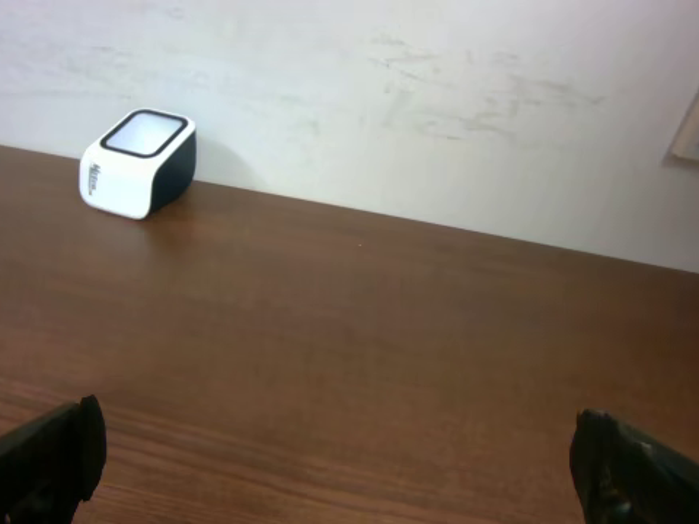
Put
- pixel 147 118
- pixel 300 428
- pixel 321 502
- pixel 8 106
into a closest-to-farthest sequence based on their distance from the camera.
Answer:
pixel 321 502 → pixel 300 428 → pixel 147 118 → pixel 8 106

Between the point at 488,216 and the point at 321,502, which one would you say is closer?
the point at 321,502

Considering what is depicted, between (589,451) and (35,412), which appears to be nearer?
(589,451)

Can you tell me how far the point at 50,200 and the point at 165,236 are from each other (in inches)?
6.00

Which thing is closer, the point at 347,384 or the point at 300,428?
the point at 300,428

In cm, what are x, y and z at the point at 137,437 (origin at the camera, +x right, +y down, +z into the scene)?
(-12.8, 10.6, 27.8)

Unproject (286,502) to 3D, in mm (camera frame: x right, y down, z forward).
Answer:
(-35, 133, 259)

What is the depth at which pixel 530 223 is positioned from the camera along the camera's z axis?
62.5cm

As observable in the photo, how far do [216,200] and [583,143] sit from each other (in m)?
0.448

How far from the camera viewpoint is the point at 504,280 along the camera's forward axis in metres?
0.528

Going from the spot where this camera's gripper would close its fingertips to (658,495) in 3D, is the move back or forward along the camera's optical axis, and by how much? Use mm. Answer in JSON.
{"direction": "back", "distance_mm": 23}

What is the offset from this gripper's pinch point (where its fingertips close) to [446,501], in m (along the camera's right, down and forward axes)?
(0.061, 0.106, 0.184)

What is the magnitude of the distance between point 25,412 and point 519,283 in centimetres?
46.3

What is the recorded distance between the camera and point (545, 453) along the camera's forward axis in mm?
322

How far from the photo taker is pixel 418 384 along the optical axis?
0.360 metres

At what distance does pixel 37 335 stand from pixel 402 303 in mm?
305

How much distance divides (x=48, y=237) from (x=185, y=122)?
0.653 feet

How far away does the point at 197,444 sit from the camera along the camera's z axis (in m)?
0.281

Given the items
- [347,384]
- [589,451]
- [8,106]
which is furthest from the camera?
[8,106]

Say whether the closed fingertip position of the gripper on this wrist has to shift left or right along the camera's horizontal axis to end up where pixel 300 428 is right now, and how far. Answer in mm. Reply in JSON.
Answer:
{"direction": "left", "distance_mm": 27}

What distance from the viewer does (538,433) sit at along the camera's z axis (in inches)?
13.32

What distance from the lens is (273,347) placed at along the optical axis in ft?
1.209

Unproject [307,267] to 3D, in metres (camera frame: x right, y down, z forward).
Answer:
(-0.043, 0.005, 0.481)

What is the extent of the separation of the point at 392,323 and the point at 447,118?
282 mm

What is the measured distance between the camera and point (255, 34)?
1.770ft

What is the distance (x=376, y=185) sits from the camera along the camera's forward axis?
0.616 metres

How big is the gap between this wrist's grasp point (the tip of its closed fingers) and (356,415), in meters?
0.238
